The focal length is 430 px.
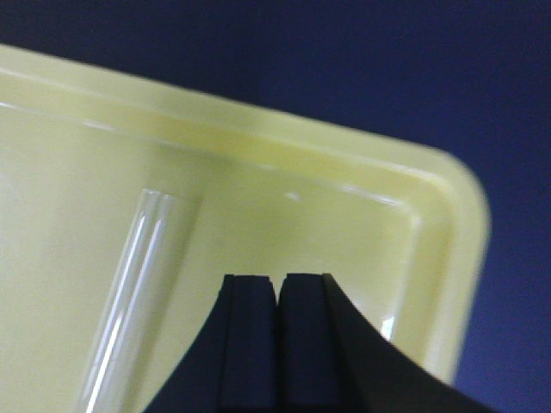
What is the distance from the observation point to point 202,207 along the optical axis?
242 millimetres

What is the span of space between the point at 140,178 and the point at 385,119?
0.472ft

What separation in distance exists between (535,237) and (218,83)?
0.645 ft

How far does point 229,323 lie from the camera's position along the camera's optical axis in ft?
0.289

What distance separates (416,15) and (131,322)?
23.9cm

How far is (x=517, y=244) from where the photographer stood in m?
0.235

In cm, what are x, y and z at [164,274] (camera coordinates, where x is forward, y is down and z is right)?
(24.1, 4.6, -6.1)

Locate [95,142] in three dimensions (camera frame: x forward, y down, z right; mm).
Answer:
(246, -29, -102)

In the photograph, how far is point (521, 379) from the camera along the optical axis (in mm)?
229

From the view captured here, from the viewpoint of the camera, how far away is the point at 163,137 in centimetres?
24.0

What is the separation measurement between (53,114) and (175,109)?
8.3 cm

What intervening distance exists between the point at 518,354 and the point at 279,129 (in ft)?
0.576

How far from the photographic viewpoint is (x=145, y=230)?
0.797 ft

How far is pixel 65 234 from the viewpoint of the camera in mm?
244

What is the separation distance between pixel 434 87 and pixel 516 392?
17.3 cm

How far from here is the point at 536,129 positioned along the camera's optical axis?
24.0 cm

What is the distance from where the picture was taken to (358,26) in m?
0.249

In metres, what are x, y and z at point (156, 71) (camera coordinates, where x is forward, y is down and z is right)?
(0.250, -0.071, -0.069)
